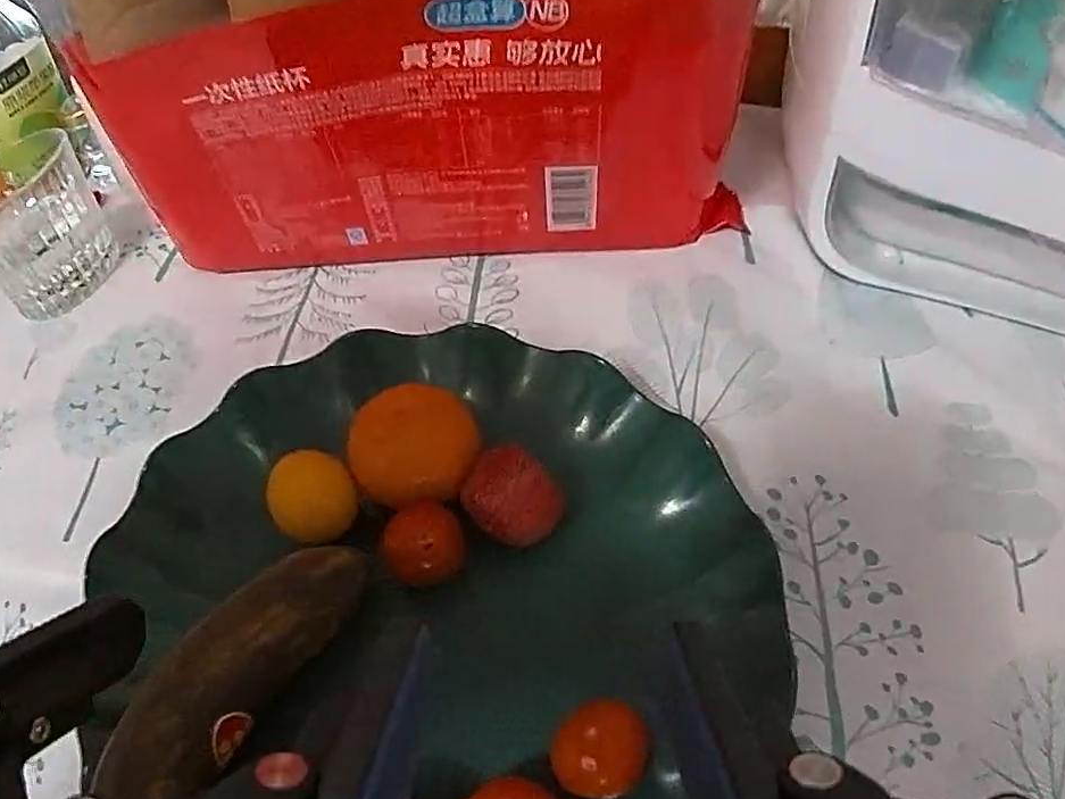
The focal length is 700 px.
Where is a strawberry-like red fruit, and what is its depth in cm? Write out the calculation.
Pixel: (512, 512)
Opposite edges: (471, 471), (558, 525)
Size in the image = sqrt((558 - 471)^2 + (525 - 471)^2) = 102 px
Physical size: about 3.3 cm
Distance from the camera = focal length * physical size / size in the image = 700 * 3.3 / 102 = 22.6 cm
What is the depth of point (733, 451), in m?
0.26
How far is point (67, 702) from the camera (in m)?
0.10
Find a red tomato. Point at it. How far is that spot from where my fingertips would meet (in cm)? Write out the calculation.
Where the fingertips would meet: pixel (550, 648), depth: about 12.9 cm
Red tomato: pixel (421, 543), depth: about 21.3 cm
Forward = object depth - fingertip depth = 21.3 - 12.9 = 8.4 cm
Right of the fingertips: about -4.0 cm
Down from the fingertips: about -0.9 cm
Total distance = sqrt(forward^2 + right^2 + down^2) = sqrt(8.4^2 + (-4.0)^2 + (-0.9)^2) = 9.3 cm
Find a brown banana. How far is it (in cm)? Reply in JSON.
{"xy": [248, 654], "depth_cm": 18.7}
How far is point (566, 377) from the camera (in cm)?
25.4
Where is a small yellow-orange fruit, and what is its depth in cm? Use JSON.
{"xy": [313, 494], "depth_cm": 22.3}
